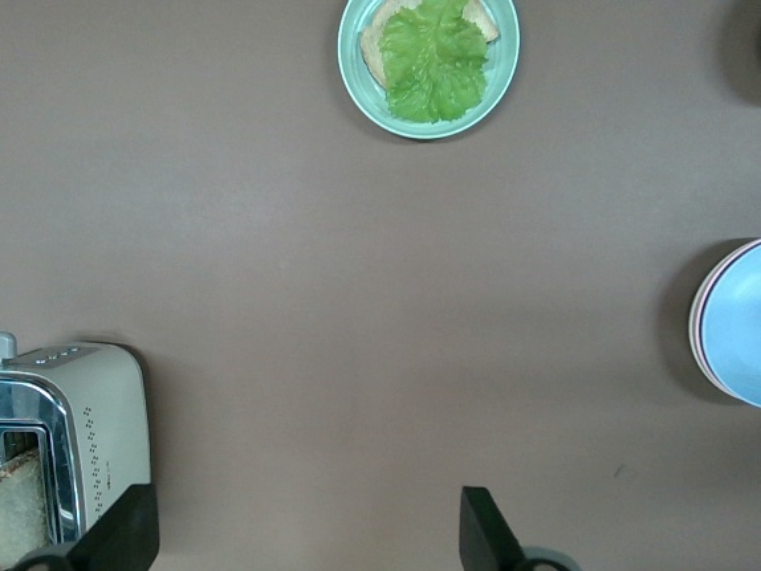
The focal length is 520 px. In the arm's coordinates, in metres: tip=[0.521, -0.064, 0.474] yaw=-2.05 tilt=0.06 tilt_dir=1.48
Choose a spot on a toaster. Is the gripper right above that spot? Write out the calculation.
Toaster: pixel (47, 452)
Going straight down, the gripper lands at: (355, 330)
Gap right in the picture: about -0.294 m
Gap up in the picture: about -0.092 m
Picture right, in the arm's axes = (cos(yaw), sin(yaw)) = (cos(-2.05), sin(-2.05)) = (-0.461, -0.887)
Picture up, in the arm's axes = (-sin(yaw), cos(yaw)) = (0.887, -0.461)
Move = gap right * picture right + gap up * picture up = -0.294 * (-0.461, -0.887) + (-0.092) * (0.887, -0.461) = (0.054, 0.303) m
Goal = tip + move = (0.521, -0.064) + (0.054, 0.303) = (0.575, 0.239) m
Length of the move = sqrt(0.054^2 + 0.303^2) = 0.308 m
Lined up (within 0.02 m)? 0.308 >= 0.02, so no
